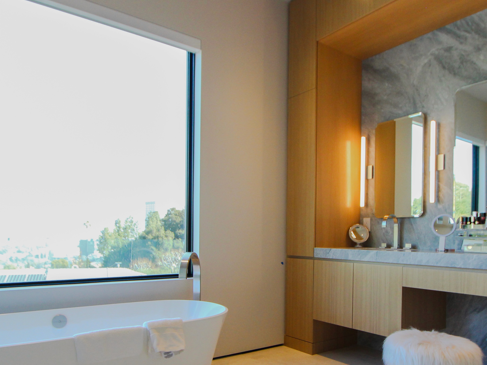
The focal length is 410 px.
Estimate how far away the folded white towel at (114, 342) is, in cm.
187.4
